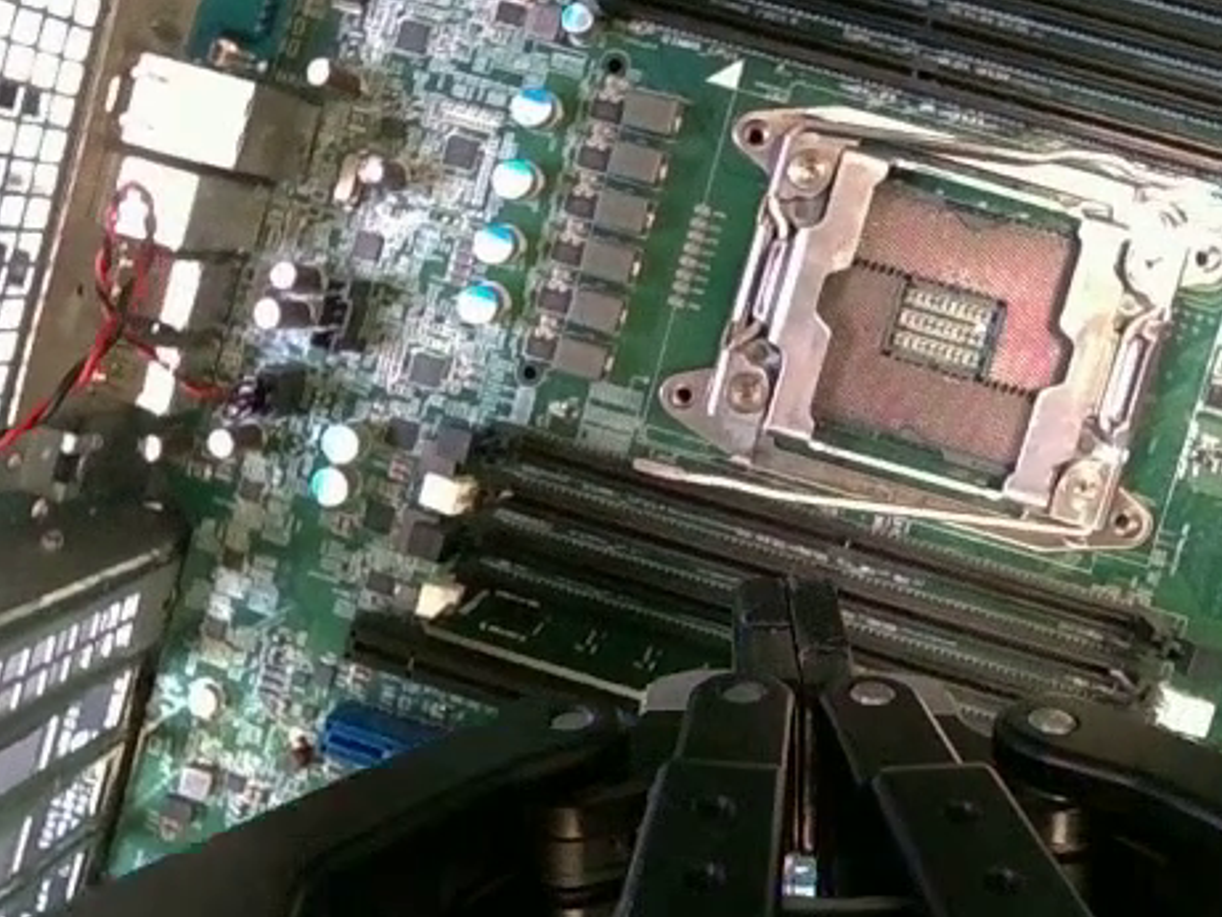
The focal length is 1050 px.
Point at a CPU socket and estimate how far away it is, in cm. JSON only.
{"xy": [942, 340], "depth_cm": 21.1}
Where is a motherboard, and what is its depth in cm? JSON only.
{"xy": [772, 197], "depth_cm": 21.0}
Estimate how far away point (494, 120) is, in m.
0.218
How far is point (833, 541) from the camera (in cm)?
21.0
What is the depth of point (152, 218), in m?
0.195
